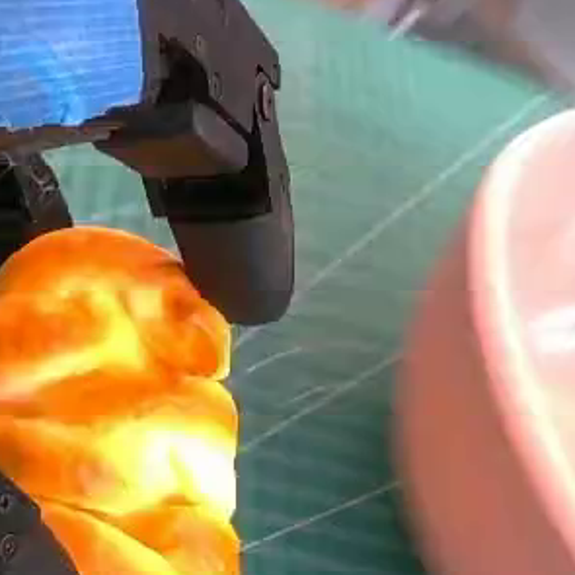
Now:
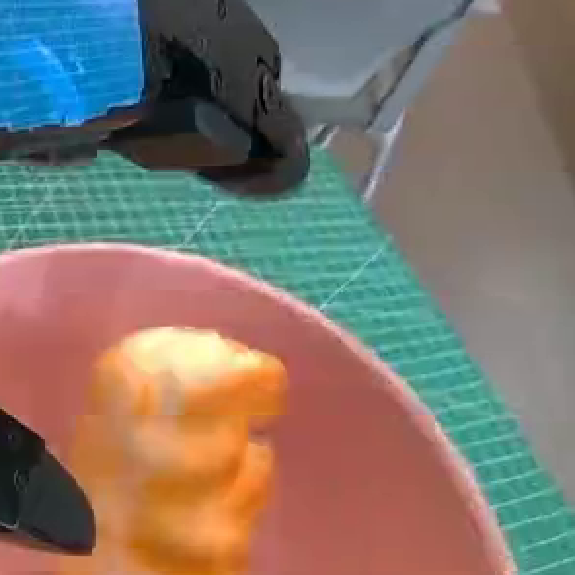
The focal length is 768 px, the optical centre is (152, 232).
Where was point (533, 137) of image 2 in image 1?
out of view
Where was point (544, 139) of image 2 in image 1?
out of view
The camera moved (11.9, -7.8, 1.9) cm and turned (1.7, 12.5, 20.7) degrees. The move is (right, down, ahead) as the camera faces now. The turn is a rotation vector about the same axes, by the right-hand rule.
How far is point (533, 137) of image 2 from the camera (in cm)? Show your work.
In image 1: out of view, so can't triangulate
Estimated depth ≈ 203.3 cm
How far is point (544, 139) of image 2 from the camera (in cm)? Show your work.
In image 1: out of view, so can't triangulate
Estimated depth ≈ 204.1 cm
